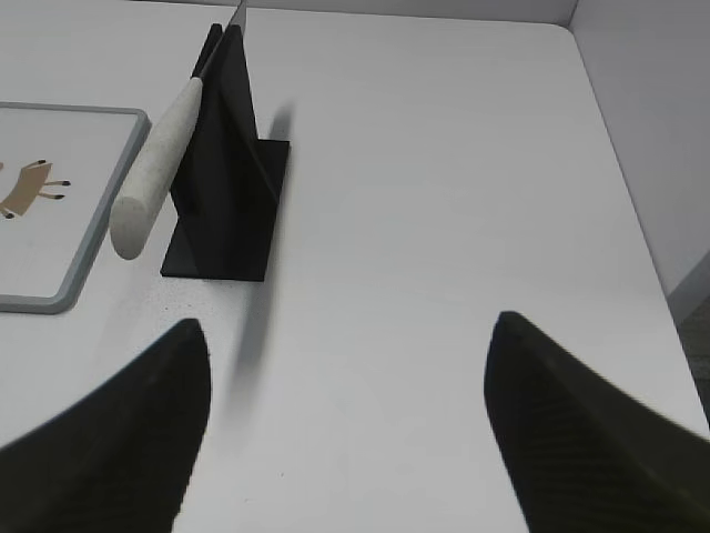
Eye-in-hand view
lens-to-point [276, 282] distance: 41.4 cm
depth of point [485, 347]: 38.5 cm
depth at point [240, 258]: 42.4 cm
